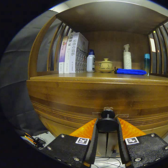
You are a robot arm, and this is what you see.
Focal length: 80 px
Q1. The folded blue cloth near (130, 71) vs the white bottle near (90, 61), which is nearer the lens? Answer in a sentence.
A1. The folded blue cloth is closest.

Q2. Now find how far point (74, 89) is from the white bottle near (90, 61). Report lengths in m. Tell me briefly.
A2. About 0.261 metres apart.

Q3. From where this photo was taken, how far away is the drawer near (107, 100)? Report lengths in m. Tell me briefly.
A3. Depth: 0.137 metres.

Q4. I need to know if point (93, 70) is closer than 0.7 metres to the camera.
A4. Yes

